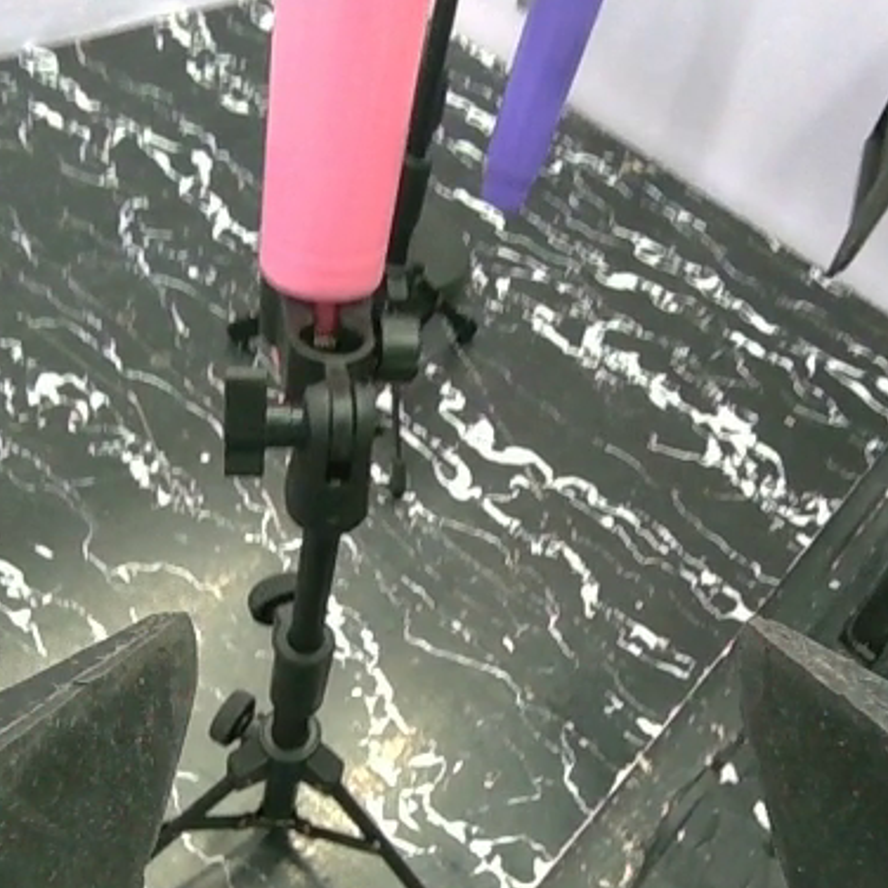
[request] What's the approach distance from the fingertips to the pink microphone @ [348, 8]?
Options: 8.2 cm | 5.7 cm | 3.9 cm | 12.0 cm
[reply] 12.0 cm
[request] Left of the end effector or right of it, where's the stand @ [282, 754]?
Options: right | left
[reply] left
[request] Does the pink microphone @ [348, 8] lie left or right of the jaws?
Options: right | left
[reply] left
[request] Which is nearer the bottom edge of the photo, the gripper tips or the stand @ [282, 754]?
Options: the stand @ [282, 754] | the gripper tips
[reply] the stand @ [282, 754]
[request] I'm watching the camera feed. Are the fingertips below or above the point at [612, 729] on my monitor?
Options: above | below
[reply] above
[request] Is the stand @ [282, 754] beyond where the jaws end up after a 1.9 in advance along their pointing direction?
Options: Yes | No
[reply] Yes
